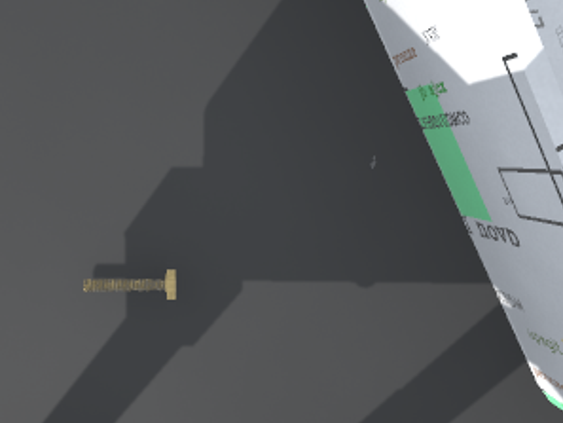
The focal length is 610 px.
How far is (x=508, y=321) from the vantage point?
0.511ft

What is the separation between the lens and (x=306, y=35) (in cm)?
14.3

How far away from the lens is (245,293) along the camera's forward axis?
0.15m

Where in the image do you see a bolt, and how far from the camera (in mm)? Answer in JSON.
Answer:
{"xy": [135, 285], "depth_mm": 138}

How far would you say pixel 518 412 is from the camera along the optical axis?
0.521ft
